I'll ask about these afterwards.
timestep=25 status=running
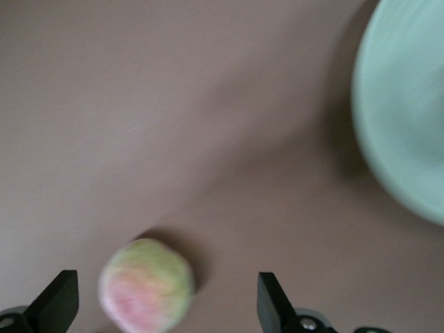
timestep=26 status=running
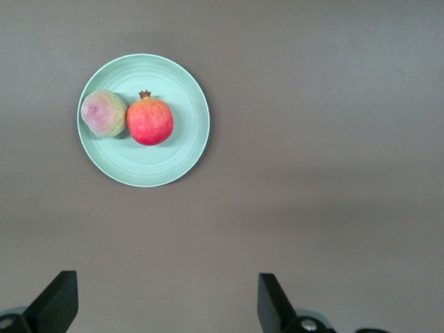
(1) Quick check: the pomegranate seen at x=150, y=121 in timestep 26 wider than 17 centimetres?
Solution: No
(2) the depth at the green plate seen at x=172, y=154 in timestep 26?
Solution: Estimated at 55.2 centimetres.
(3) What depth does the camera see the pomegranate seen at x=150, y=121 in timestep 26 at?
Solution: I'd estimate 47.5 centimetres.
